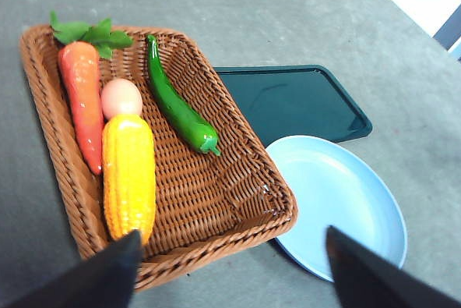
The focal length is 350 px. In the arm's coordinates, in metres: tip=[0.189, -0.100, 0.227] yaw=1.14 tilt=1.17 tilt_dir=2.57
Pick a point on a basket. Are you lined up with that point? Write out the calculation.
Basket: at (237, 198)
Spot straight below the gripper: below the picture
Offset right in the picture ≈ 0.062 m
Offset up in the picture ≈ 0.167 m
Picture right, in the arm's axes = (cos(yaw), sin(yaw)) = (cos(1.14), sin(1.14)) = (0.418, 0.909)
Picture up, in the arm's axes = (-sin(yaw), cos(yaw)) = (-0.909, 0.418)
Move = offset right × picture right + offset up × picture up = 0.062 × (0.418, 0.909) + 0.167 × (-0.909, 0.418) = (-0.126, 0.126) m
Target = tip + move = (0.189, -0.100) + (-0.126, 0.126) = (0.063, 0.026) m
Distance to move = √((-0.126)² + 0.126²) = 0.178 m
Lined up (within 0.02 m)? 0.178 ≥ 0.02, so no
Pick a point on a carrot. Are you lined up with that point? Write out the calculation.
Carrot: at (83, 101)
Spot straight below the gripper: below the picture
Offset right in the picture ≈ -0.110 m
Offset up in the picture ≈ 0.215 m
Picture right, in the arm's axes = (cos(yaw), sin(yaw)) = (cos(1.14), sin(1.14)) = (0.418, 0.909)
Picture up, in the arm's axes = (-sin(yaw), cos(yaw)) = (-0.909, 0.418)
Move = offset right × picture right + offset up × picture up = -0.110 × (0.418, 0.909) + 0.215 × (-0.909, 0.418) = (-0.241, -0.010) m
Target = tip + move = (0.189, -0.100) + (-0.241, -0.010) = (-0.052, -0.110) m
Distance to move = √((-0.241)² + (-0.010)²) = 0.241 m
Lined up (within 0.02 m)? 0.241 ≥ 0.02, so no
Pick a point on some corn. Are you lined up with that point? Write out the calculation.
Corn: at (128, 175)
Spot straight below the gripper: below the picture
Offset right in the picture ≈ -0.049 m
Offset up in the picture ≈ 0.136 m
Picture right, in the arm's axes = (cos(yaw), sin(yaw)) = (cos(1.14), sin(1.14)) = (0.418, 0.909)
Picture up, in the arm's axes = (-sin(yaw), cos(yaw)) = (-0.909, 0.418)
Move = offset right × picture right + offset up × picture up = -0.049 × (0.418, 0.909) + 0.136 × (-0.909, 0.418) = (-0.144, 0.012) m
Target = tip + move = (0.189, -0.100) + (-0.144, 0.012) = (0.045, -0.088) m
Distance to move = √((-0.144)² + 0.012²) = 0.144 m
Lined up (within 0.02 m)? 0.144 ≥ 0.02, so no
